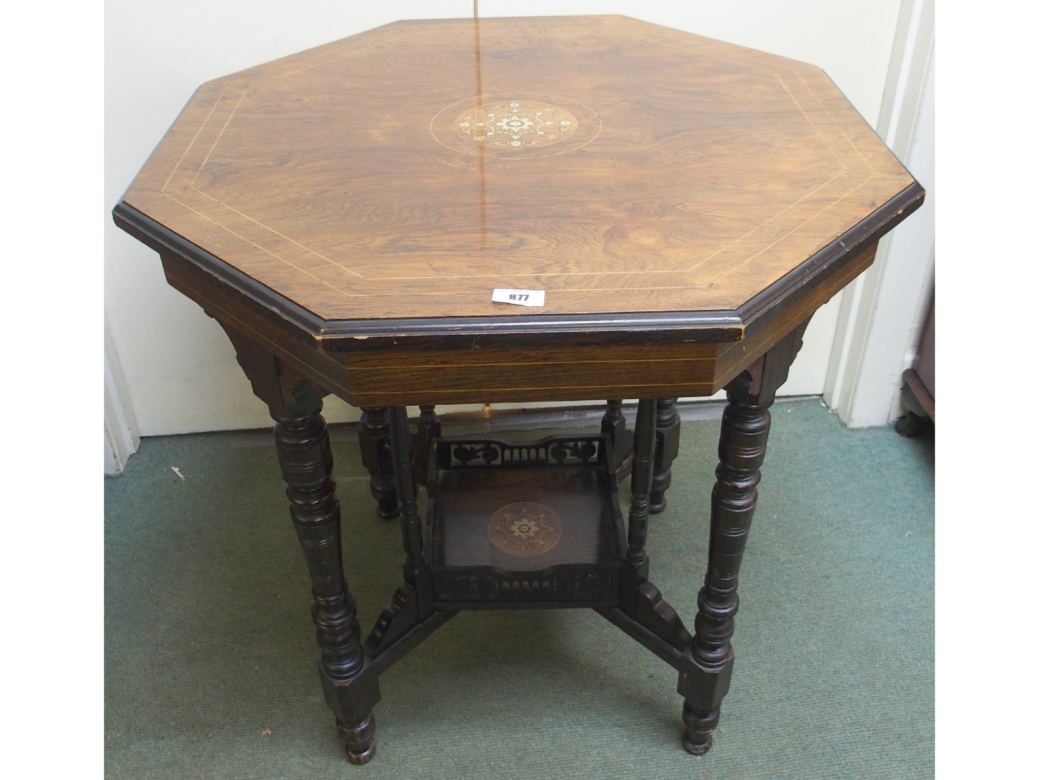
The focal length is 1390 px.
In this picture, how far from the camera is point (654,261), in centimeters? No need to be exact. Around 121 cm.
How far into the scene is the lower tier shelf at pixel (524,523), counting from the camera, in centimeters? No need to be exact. Around 167 cm.
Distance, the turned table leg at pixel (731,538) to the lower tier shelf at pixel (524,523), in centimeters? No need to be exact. Around 33 cm.
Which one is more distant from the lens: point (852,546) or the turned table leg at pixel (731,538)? Point (852,546).
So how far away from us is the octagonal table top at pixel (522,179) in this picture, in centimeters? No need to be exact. Around 134 cm.
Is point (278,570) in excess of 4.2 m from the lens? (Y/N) N.
